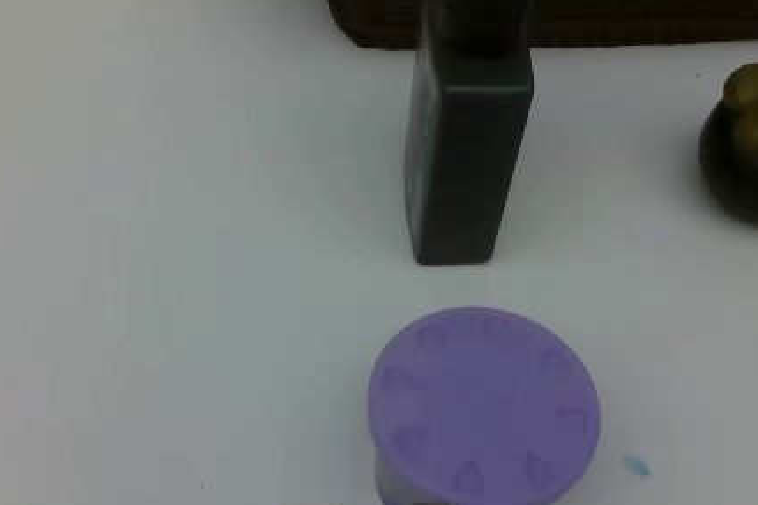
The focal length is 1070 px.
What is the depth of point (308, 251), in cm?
45.3
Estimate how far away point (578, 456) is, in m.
0.341
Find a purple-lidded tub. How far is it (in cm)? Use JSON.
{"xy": [483, 408], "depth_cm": 35.0}
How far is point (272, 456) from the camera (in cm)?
39.6
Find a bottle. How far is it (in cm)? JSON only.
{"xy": [472, 96], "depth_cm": 36.9}
